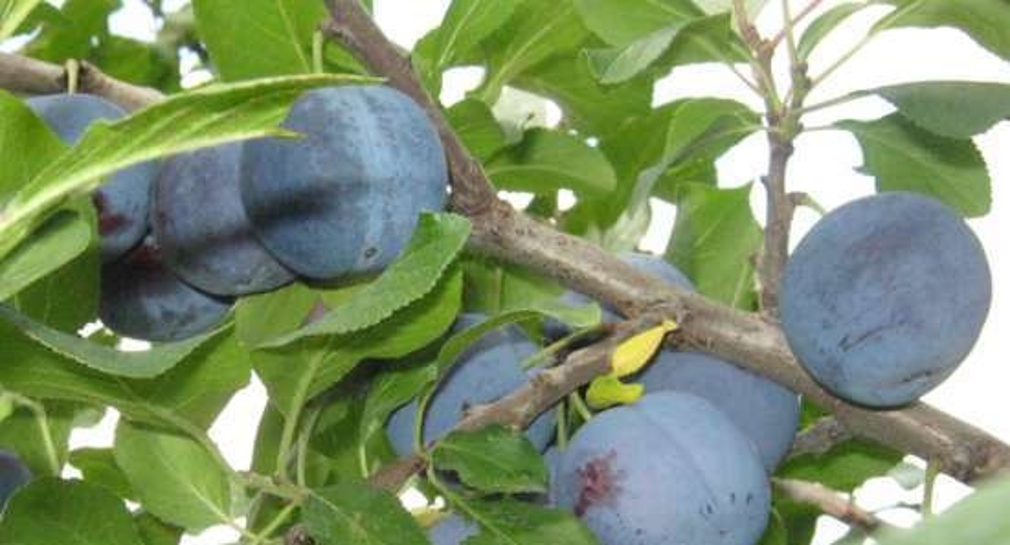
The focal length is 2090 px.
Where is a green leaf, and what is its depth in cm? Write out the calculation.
Position in the image: (395, 279)
Edges: (261, 345), (469, 224)
Size in pixels = sqrt((469 - 261)^2 + (345 - 224)^2) = 241 px
Actual size: about 4.4 cm
Distance = focal length * actual size / size in pixels = 2090 * 4.4 / 241 = 38.2 cm
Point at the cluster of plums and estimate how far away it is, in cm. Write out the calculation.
Position in the image: (259, 208)
Edges: (101, 252), (443, 153)
Size in pixels = sqrt((443 - 101)^2 + (252 - 153)^2) = 356 px
Actual size: about 7.5 cm
Distance = focal length * actual size / size in pixels = 2090 * 7.5 / 356 = 44.0 cm
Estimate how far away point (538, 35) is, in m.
0.55
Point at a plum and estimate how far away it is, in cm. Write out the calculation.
Position in the image: (886, 298)
Edges: (819, 382), (952, 211)
Size in pixels = sqrt((952 - 819)^2 + (382 - 211)^2) = 217 px
Actual size: about 4.6 cm
Distance = focal length * actual size / size in pixels = 2090 * 4.6 / 217 = 44.3 cm
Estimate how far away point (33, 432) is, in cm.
53.2
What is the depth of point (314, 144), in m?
0.42
